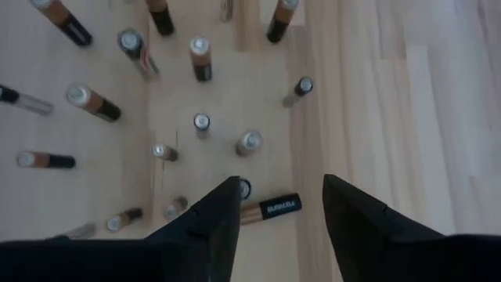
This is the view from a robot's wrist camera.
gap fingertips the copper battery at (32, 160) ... 14.1 cm
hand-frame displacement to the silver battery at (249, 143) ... 1.2 cm to the left, then 0.1 cm up, then 4.9 cm forward
